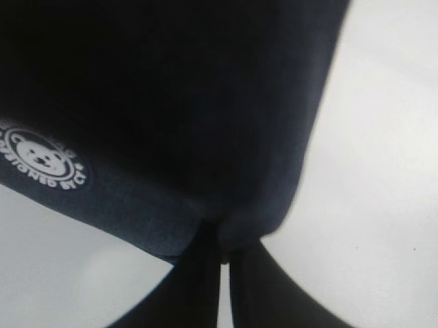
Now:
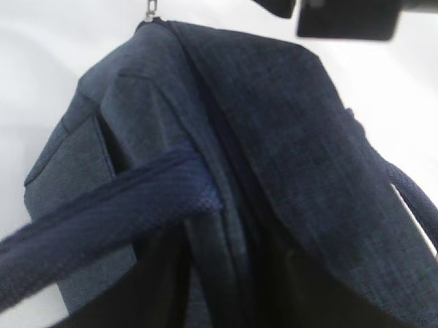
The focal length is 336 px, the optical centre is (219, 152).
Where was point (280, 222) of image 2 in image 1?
moved
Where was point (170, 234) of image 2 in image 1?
on the gripper
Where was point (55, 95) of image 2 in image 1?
out of view
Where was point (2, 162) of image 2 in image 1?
out of view
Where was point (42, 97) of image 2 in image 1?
out of view
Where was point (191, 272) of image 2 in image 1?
on the gripper
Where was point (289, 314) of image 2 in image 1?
on the gripper
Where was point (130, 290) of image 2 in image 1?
on the gripper
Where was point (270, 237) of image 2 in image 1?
on the gripper
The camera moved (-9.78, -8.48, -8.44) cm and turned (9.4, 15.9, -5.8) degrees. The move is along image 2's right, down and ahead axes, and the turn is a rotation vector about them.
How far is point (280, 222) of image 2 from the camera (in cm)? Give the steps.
Same point in image 1: it moved, so can't triangulate
Depth ≈ 10.3 cm
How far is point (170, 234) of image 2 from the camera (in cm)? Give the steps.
Same point in image 1: it moves with the camera, so can't triangulate
Depth ≈ 9.9 cm
